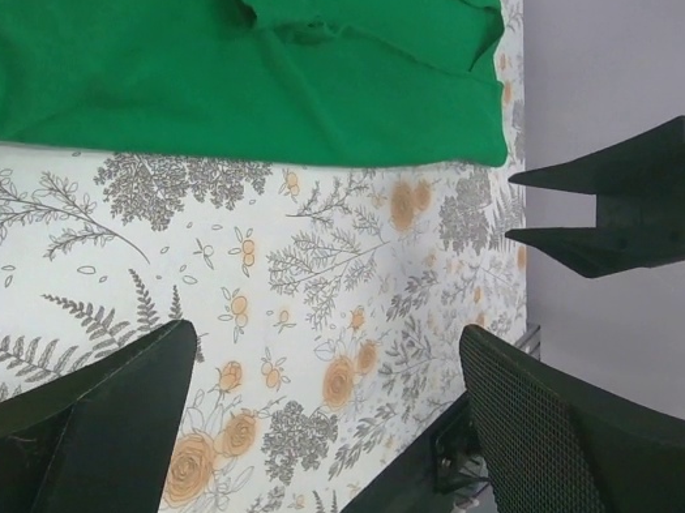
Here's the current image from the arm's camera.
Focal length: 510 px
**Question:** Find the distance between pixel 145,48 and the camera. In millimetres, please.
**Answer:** 239 mm

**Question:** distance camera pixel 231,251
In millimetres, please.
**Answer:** 308 mm

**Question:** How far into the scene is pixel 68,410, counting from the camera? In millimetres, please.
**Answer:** 80 mm

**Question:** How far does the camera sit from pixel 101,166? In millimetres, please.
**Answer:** 240 mm

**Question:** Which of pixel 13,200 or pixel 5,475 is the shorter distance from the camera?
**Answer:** pixel 5,475

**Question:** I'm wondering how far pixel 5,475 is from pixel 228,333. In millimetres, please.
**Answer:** 248 mm

